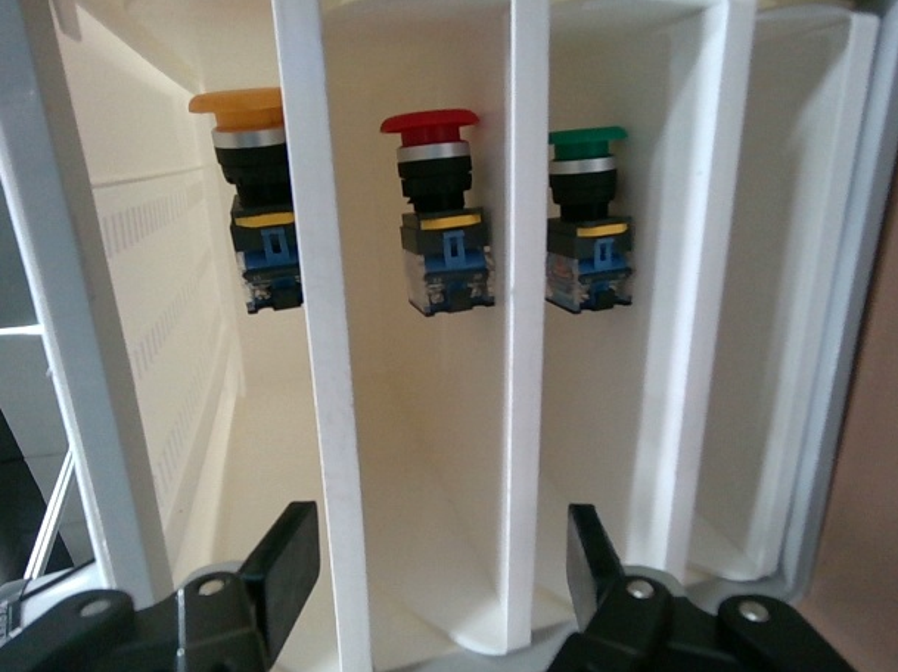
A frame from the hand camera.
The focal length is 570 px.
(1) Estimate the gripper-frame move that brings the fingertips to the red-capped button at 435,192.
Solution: 0.6 cm left; 11.0 cm up; 6.6 cm forward
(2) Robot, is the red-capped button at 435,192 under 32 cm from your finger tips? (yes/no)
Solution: yes
